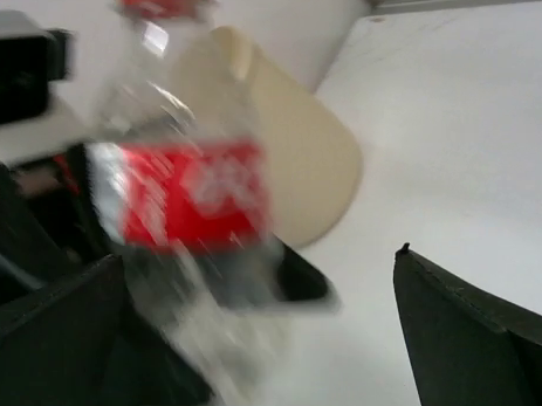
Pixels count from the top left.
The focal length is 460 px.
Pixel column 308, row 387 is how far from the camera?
55.2 centimeters
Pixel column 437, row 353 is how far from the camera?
10.9 centimeters
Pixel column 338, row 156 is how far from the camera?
60.0 centimeters
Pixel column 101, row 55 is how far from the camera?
67.7 centimeters
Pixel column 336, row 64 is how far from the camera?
80.2 centimeters
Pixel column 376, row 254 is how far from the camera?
55.8 centimeters
